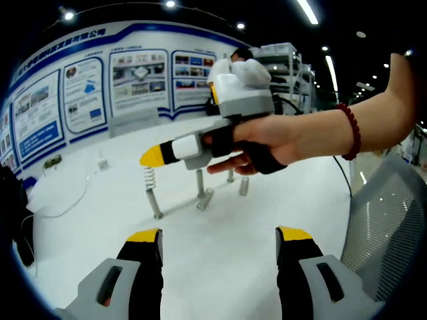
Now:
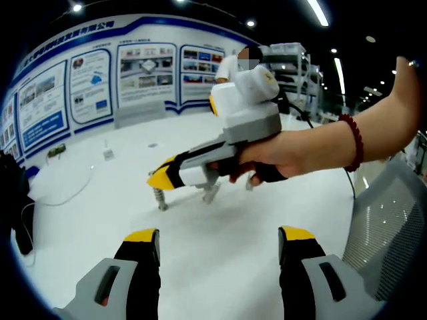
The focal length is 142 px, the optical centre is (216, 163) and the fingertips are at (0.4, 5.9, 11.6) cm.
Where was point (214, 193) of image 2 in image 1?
[208, 200]
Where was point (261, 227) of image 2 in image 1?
[257, 229]
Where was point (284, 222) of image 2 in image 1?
[281, 223]
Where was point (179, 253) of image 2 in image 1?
[177, 258]
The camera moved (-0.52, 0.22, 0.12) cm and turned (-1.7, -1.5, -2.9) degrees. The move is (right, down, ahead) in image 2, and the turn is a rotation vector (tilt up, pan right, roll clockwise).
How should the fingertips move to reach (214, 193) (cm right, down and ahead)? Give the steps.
In image 1: (208, 200)
Lens distortion: small
With the camera's turn undone = (208, 200) rotated by (1.7, 1.5, 2.9) degrees = (210, 195)
Parallax in x = 210 - 214 = -4 px, too small to triangulate
Estimated depth ~ 26.0 cm
Right of the camera ~ -0.3 cm
Down from the camera ~ 5.7 cm
Offset = (right, down, depth) - fingertips = (-0.3, 5.7, 26.0) - (0.4, 5.9, 11.6) = (-0.7, -0.2, 14.4) cm
Would the fingertips close on that exact spot? no
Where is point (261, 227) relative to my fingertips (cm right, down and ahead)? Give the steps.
In image 1: (257, 229)
Lens distortion: too large to triangulate
Estimated depth ~ 19.0 cm
Right of the camera ~ 6.8 cm
Down from the camera ~ 9.6 cm
Offset = (right, down, depth) - fingertips = (6.8, 9.6, 19.0) - (0.4, 5.9, 11.6) = (6.4, 3.7, 7.4) cm
Would the fingertips close on that exact spot? no
